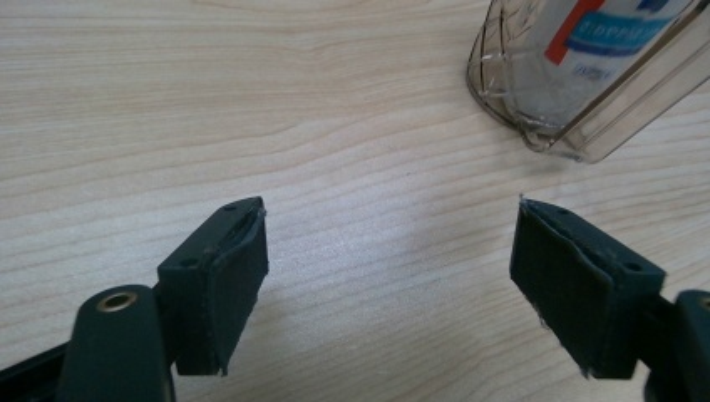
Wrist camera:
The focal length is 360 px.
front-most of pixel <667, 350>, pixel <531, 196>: pixel <667, 350>
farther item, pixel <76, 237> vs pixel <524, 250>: pixel <76, 237>
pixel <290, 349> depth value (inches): 4
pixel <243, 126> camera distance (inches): 6
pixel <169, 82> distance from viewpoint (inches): 6
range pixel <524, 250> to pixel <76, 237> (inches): 5
